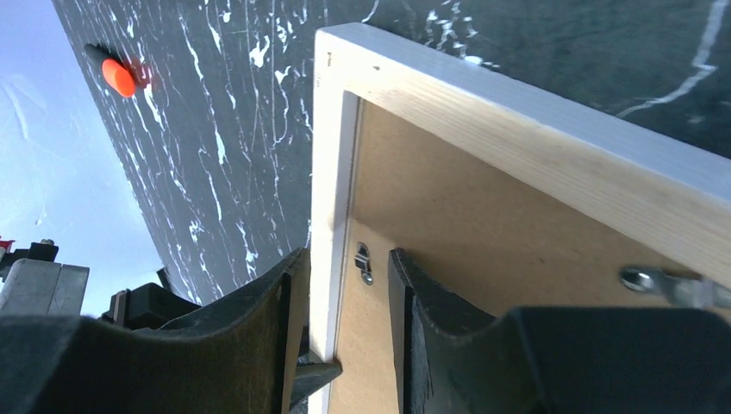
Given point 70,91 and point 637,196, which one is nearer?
point 637,196

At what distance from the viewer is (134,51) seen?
311 millimetres

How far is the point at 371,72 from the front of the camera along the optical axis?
114 mm

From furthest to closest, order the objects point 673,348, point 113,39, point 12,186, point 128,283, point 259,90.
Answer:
point 128,283, point 12,186, point 113,39, point 259,90, point 673,348

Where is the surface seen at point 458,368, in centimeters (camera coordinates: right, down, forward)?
(1.3, 2.2, 5.2)

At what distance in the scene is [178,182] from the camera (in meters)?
0.380

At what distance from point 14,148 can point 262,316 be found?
24.03 inches

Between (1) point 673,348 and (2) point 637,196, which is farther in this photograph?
(2) point 637,196

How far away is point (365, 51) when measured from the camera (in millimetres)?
112

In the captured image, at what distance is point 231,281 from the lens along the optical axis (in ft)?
1.269

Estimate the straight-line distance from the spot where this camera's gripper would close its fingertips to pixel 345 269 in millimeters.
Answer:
39

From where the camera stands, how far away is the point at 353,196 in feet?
0.513

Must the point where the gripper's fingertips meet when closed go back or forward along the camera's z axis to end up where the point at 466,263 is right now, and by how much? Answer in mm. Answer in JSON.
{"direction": "back", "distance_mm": 23}

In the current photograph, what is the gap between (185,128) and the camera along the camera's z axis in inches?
11.78

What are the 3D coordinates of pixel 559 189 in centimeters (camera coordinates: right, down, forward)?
(4.6, -0.5, 8.8)

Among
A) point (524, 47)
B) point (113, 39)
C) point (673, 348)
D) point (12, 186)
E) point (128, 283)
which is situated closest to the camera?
point (673, 348)

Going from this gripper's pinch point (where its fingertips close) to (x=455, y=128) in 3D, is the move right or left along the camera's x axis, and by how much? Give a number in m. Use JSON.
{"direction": "right", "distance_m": 0.032}

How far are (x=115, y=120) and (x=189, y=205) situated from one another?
0.196 meters

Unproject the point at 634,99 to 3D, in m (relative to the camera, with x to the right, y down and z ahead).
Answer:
(0.061, -0.025, 0.084)

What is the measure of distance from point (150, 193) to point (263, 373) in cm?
49.7

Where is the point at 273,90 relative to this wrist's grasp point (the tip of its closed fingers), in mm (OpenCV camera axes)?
(-38, -78, 38)

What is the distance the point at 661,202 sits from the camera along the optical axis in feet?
0.241

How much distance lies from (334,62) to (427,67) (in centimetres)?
3.5

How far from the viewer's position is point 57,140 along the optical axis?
515 millimetres

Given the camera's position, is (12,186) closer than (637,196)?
No

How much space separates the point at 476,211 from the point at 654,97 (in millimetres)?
51

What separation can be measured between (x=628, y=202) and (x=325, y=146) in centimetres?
10.0
